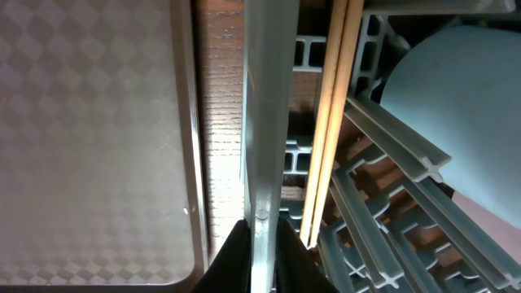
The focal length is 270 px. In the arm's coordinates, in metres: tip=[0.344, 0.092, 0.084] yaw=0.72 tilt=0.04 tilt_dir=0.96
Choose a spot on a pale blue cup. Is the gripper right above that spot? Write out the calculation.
Pale blue cup: at (463, 122)
Where the gripper would land: (257, 242)
Offset right in the image ≈ 0.076 m
Offset up in the image ≈ 0.040 m
Image right, in the arm's axes = (cos(yaw), sin(yaw)) = (cos(0.72), sin(0.72)) = (0.752, 0.659)
Image up, in the arm's axes = (-sin(yaw), cos(yaw)) = (-0.659, 0.752)
Move = offset right × image right + offset up × image up = 0.076 × (0.752, 0.659) + 0.040 × (-0.659, 0.752) = (0.031, 0.080) m
New position = tip + move = (0.344, 0.092) + (0.031, 0.080) = (0.375, 0.172) m
Distance to move = √(0.031² + 0.080²) = 0.086 m
Lined up (within 0.02 m)? 0.086 ≥ 0.02, so no
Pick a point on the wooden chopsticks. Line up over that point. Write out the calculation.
Wooden chopsticks: at (330, 122)
Where the gripper would land: (257, 242)
Offset right in the image ≈ 0.044 m
Offset up in the image ≈ 0.021 m
Image right, in the arm's axes = (cos(yaw), sin(yaw)) = (cos(0.72), sin(0.72)) = (0.752, 0.659)
Image up, in the arm's axes = (-sin(yaw), cos(yaw)) = (-0.659, 0.752)
Move = offset right × image right + offset up × image up = 0.044 × (0.752, 0.659) + 0.021 × (-0.659, 0.752) = (0.019, 0.045) m
New position = tip + move = (0.344, 0.092) + (0.019, 0.045) = (0.363, 0.137) m
Distance to move = √(0.019² + 0.045²) = 0.049 m
Lined up already (within 0.02 m)? 0.049 ≥ 0.02, so no
